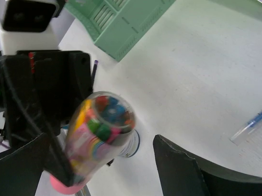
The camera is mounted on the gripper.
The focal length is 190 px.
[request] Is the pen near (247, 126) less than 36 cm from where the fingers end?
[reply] yep
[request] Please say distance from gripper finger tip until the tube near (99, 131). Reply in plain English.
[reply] Something like 2.1 cm.
